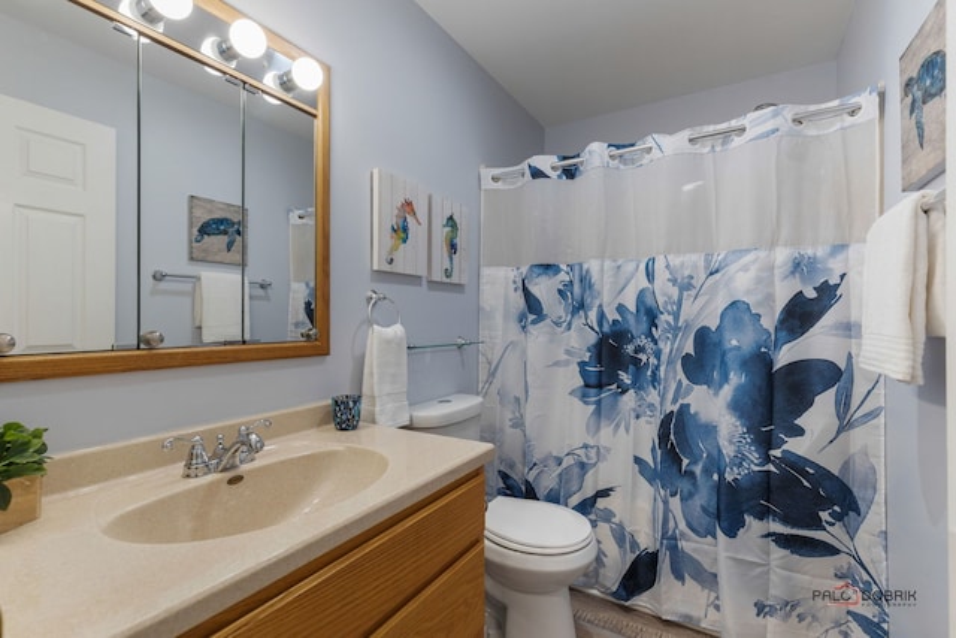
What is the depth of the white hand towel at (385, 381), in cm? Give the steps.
Opposite edges: (385, 326), (385, 427)
Physical size ≈ 33.4 cm
Size in the image = 427 − 326 = 101 px
Focal length ≈ 440 px
Depth = focal length × physical size / size in the image = 440 × 33.4 / 101 = 145.5 cm
